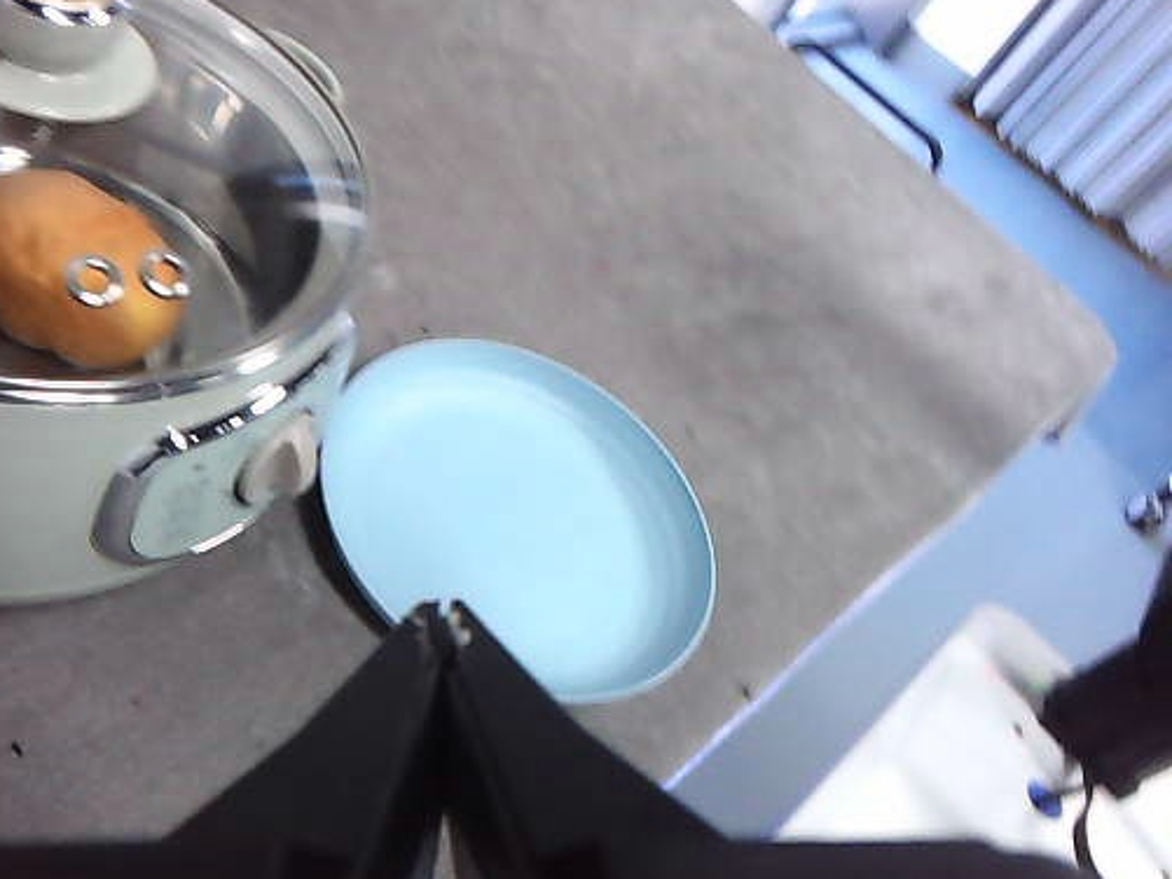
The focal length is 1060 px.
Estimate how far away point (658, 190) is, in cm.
76.4
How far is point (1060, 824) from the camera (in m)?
0.514
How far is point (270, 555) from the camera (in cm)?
45.1
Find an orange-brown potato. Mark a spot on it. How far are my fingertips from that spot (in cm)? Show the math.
Where the fingertips would meet: at (440, 636), depth: about 13.3 cm
Orange-brown potato: at (61, 270), depth: about 37.3 cm
Ahead = object depth - fingertip depth = 37.3 - 13.3 = 24.0 cm
Right of the fingertips: about -13.3 cm
Down from the fingertips: about -8.0 cm
Straight-line distance = sqrt(ahead^2 + right^2 + down^2) = sqrt(24.0^2 + (-13.3)^2 + (-8.0)^2) = 28.6 cm
